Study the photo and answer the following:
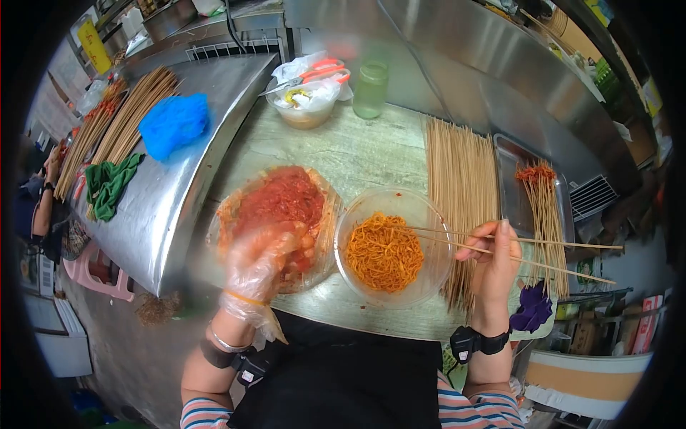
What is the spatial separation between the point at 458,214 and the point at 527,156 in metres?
0.38

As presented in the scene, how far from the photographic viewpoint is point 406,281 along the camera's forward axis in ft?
1.09

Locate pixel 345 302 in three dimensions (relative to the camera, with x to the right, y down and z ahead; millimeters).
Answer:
(-4, 154, 375)

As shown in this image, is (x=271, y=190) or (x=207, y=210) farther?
(x=207, y=210)

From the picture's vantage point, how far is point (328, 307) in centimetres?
37.1

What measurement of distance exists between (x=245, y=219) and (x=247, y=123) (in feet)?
0.94

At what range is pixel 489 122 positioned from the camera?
1.634 ft

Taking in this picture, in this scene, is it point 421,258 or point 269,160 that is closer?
point 421,258

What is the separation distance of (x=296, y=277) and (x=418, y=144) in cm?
40.5

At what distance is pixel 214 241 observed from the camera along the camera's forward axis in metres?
0.35

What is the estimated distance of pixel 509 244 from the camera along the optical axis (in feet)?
0.70

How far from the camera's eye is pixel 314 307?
1.215 feet

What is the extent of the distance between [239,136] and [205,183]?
18.1 cm

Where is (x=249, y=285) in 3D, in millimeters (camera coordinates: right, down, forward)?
(-98, 69, 198)

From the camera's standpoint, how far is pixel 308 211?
0.35m

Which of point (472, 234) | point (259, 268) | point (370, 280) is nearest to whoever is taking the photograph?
point (259, 268)

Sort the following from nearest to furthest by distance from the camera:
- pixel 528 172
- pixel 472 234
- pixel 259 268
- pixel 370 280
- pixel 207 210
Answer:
pixel 259 268
pixel 472 234
pixel 370 280
pixel 207 210
pixel 528 172

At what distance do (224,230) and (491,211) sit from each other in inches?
21.72

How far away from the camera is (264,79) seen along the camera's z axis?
1.361 ft

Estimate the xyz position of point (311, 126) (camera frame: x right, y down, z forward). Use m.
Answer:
(-0.082, -0.207, 0.468)

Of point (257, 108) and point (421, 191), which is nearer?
point (421, 191)

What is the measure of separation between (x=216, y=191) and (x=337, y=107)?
35.1 centimetres

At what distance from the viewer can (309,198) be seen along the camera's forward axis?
1.165 ft
